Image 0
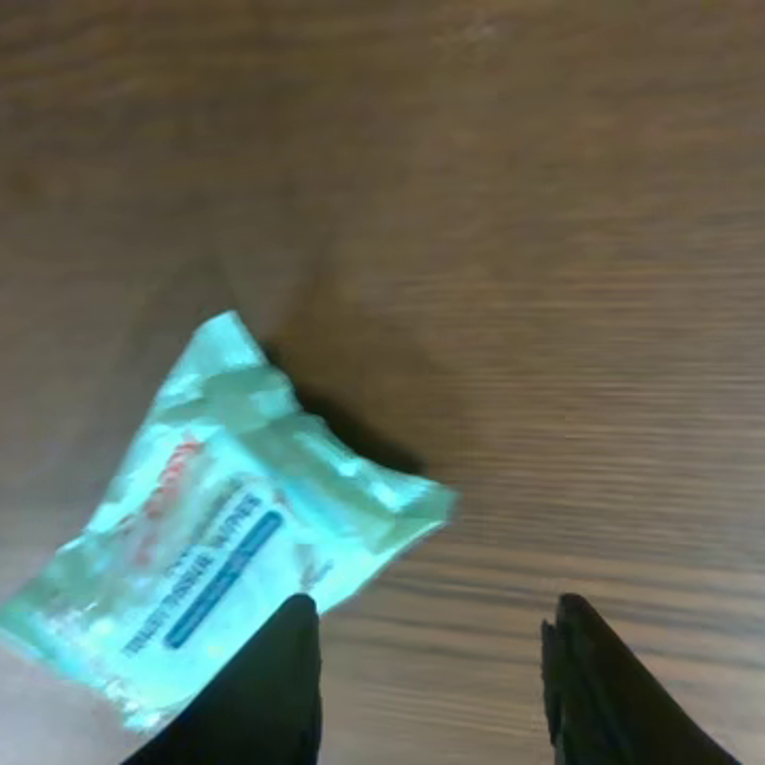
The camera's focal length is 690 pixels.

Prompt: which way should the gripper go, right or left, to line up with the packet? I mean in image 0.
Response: Left.

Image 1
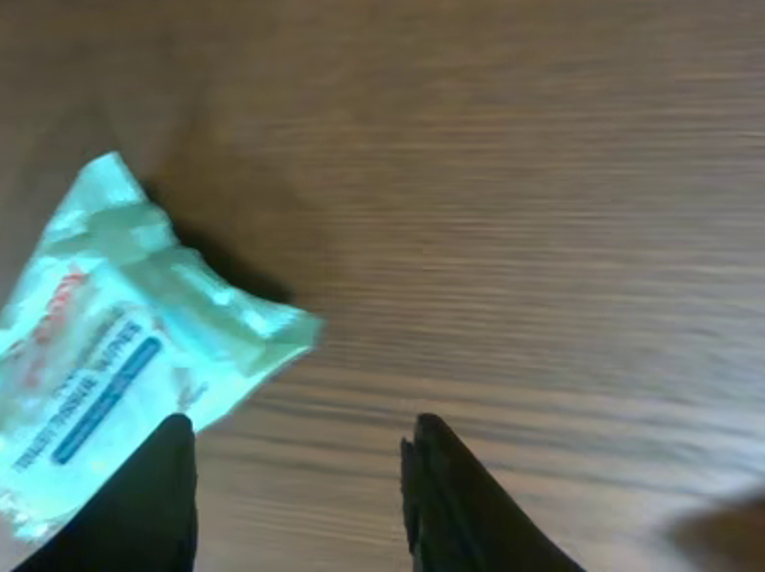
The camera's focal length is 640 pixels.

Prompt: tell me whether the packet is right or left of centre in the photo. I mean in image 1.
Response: Left.

